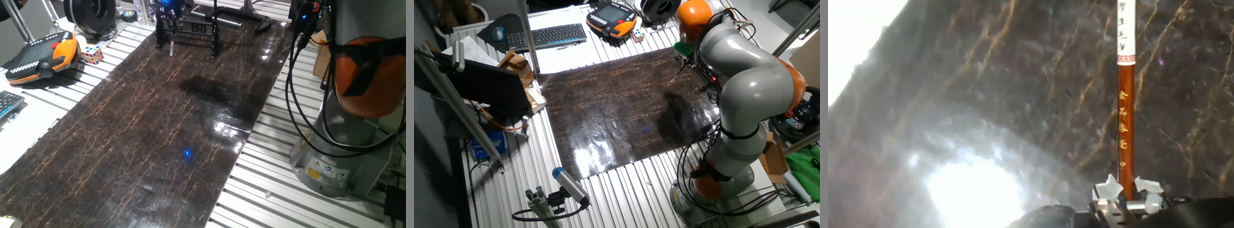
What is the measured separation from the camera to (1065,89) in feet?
1.39

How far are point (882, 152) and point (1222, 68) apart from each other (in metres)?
0.35

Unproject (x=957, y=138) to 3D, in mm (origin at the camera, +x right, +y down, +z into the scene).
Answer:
(-72, 23, 414)

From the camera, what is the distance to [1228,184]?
0.39 m

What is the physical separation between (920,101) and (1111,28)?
212mm

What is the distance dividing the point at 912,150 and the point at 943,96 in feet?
0.20

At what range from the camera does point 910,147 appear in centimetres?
41.3

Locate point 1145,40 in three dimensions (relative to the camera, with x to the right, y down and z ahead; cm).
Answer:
(12.1, -7.8, 43.5)

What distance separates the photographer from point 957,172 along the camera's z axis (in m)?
0.41

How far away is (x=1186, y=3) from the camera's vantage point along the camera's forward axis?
0.45 meters

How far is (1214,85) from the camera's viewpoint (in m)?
0.42

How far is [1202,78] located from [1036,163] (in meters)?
0.19

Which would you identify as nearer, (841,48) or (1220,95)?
(1220,95)

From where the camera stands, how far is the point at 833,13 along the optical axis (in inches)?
17.97

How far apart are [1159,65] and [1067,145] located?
0.423 feet

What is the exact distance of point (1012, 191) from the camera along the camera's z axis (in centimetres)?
39.8

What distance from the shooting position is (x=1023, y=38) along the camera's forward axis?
0.44 meters

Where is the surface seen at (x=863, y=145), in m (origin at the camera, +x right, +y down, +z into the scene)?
(-0.161, 0.030, 0.415)

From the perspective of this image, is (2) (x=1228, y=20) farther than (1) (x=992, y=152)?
Yes

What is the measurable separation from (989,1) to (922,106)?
0.13 m
